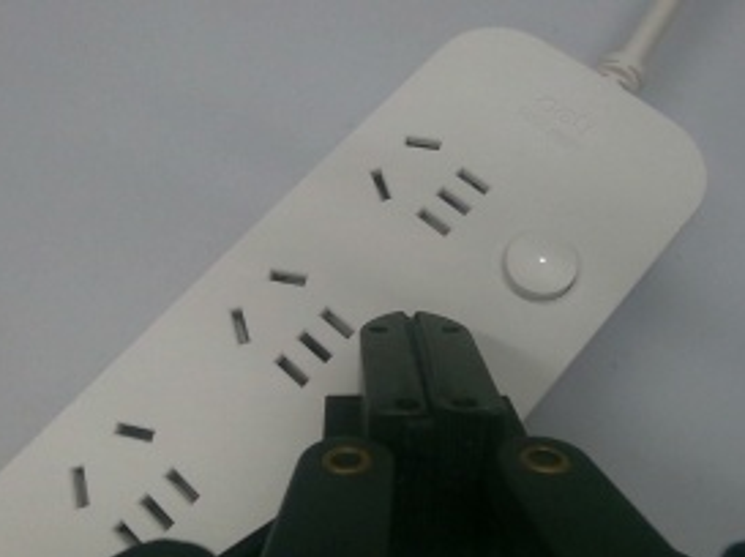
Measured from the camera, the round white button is 11.6 cm away.
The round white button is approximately 1.4 cm in width.
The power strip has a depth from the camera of 12.1 cm.
